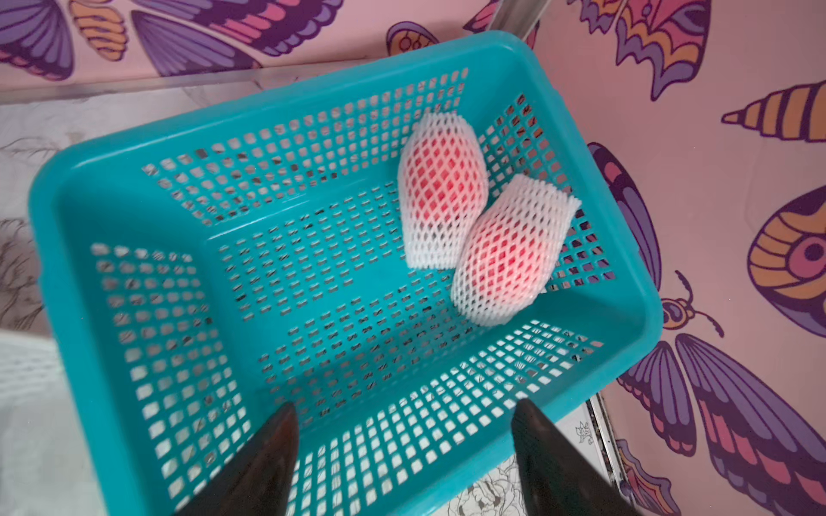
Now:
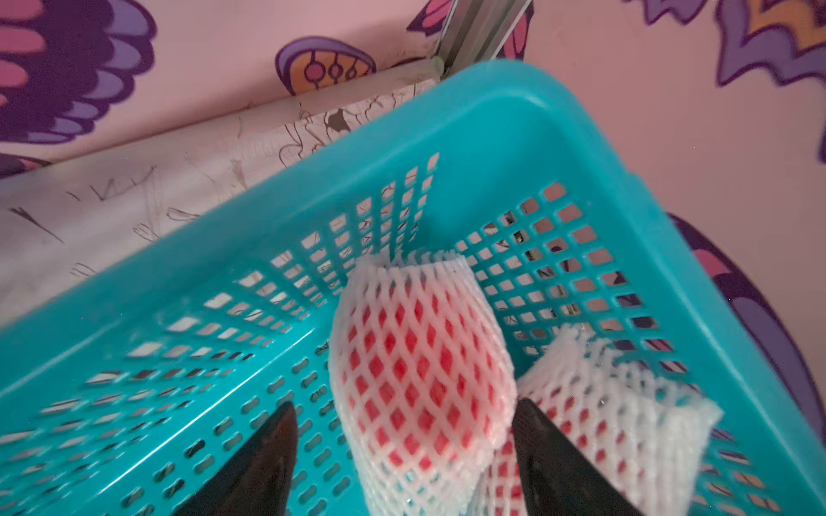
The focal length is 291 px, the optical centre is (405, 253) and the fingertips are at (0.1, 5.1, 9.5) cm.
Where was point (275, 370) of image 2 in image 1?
[363, 187]
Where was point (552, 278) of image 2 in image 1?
[518, 154]
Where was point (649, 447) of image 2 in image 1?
[539, 204]
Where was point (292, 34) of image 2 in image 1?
[399, 18]
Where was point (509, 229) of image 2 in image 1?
[499, 126]
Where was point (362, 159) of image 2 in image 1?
[426, 57]
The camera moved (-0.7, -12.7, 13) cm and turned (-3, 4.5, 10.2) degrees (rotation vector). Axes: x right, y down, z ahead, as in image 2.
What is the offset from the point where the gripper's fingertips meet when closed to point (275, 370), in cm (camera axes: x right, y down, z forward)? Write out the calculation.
Same point in image 1: (363, 187)
Lens distortion: small, but non-square pixels can throw off triangulation
Estimated depth ≈ 16.0 cm
Right of the camera ≈ -7.1 cm
Down from the camera ≈ 6.0 cm
Offset = (right, down, depth) - fingertips = (-7.1, 6.0, 16.0) - (0.1, 5.1, 9.5) = (-7.2, 0.9, 6.5) cm
Is that point where the fingertips would close? no
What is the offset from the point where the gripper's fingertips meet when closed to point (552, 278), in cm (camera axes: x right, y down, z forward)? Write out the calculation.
Same point in image 1: (518, 154)
Lens distortion: small, but non-square pixels can throw off triangulation
Estimated depth ≈ 14.3 cm
Right of the camera = (x - centre x) × depth / focal length = (552 - 405) × 14.3 / 291 = 7.2 cm
Down from the camera = (y - centre y) × depth / focal length = (278 - 253) × 14.3 / 291 = 1.2 cm
Offset = (right, down, depth) - fingertips = (7.2, 1.2, 14.3) - (0.1, 5.1, 9.5) = (7.1, -3.9, 4.8) cm
Is that point where the fingertips would close? no
